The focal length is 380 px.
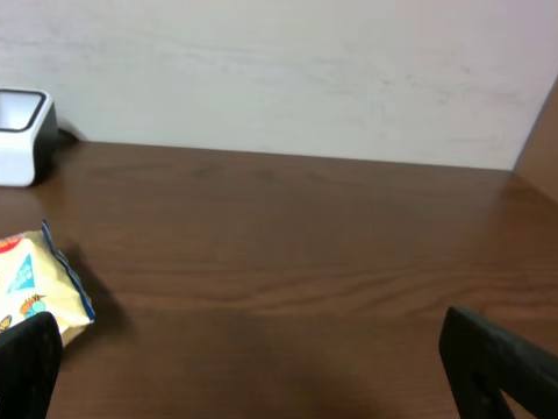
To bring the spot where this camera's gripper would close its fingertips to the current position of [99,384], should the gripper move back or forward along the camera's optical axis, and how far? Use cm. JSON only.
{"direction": "forward", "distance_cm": 15.0}

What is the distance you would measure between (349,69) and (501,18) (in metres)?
0.233

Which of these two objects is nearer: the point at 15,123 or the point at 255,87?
the point at 15,123

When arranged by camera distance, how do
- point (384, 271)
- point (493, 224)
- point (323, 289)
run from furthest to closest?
point (493, 224) > point (384, 271) > point (323, 289)

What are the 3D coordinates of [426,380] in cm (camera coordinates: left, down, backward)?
(-11.1, 13.0, -29.7)

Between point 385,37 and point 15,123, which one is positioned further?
point 385,37

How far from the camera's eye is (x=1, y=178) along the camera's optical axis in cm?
41.8

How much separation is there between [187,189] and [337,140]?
0.280m

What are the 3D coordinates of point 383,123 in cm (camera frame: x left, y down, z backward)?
(-17.0, -14.1, -64.0)

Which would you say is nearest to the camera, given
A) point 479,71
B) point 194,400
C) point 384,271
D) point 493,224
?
point 194,400

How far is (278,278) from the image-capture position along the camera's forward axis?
1.209 feet

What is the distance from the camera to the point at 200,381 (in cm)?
26.1

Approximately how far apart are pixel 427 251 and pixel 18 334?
1.448ft

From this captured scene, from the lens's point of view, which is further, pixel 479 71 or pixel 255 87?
pixel 479 71

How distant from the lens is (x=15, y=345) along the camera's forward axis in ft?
0.234

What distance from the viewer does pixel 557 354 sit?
0.347 meters

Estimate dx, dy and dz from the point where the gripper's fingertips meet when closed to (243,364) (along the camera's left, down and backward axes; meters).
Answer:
(0.017, 0.081, -0.184)

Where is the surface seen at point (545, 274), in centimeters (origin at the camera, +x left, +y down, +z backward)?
(-29.9, 7.3, -45.3)

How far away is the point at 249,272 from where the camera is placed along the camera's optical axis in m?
0.368

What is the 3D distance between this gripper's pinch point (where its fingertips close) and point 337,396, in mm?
208

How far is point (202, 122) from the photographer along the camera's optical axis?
58.9 cm

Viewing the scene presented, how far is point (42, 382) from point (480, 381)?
9.8 centimetres

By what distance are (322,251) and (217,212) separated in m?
0.133

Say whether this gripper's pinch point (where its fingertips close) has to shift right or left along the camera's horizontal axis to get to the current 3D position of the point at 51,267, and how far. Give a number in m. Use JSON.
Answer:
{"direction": "left", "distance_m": 0.153}

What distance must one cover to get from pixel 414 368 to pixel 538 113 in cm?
57.6

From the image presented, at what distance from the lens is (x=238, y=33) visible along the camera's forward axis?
1.748 ft

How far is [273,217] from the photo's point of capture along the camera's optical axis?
0.465 m
